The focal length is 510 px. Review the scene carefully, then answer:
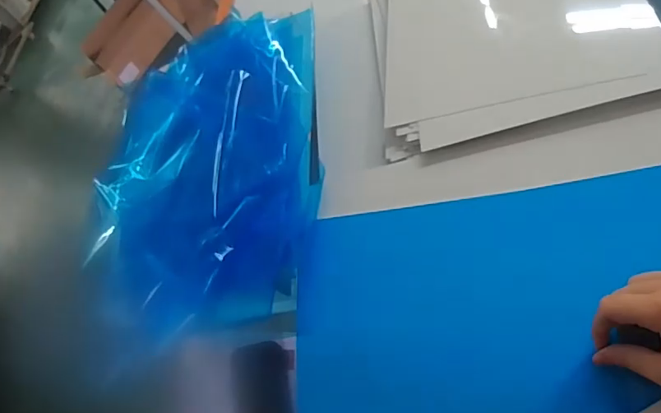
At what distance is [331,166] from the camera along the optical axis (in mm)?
504

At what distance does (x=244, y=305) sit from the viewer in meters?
0.439

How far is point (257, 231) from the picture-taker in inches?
18.04

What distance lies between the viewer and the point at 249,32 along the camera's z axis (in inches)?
22.96

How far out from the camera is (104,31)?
114.68 inches

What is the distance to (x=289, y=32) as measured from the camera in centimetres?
59.1
